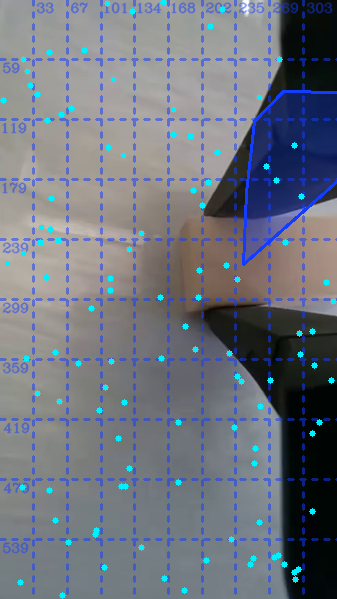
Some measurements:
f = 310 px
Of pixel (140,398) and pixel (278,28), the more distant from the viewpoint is pixel (278,28).
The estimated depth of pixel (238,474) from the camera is 9.8 cm.
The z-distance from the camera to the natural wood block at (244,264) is 9.9 cm.
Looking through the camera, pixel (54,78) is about 10.5 cm away.
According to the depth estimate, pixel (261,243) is 10.1 cm from the camera.
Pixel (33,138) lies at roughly 10.1 cm from the camera.
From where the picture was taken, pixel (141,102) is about 11.0 cm away.
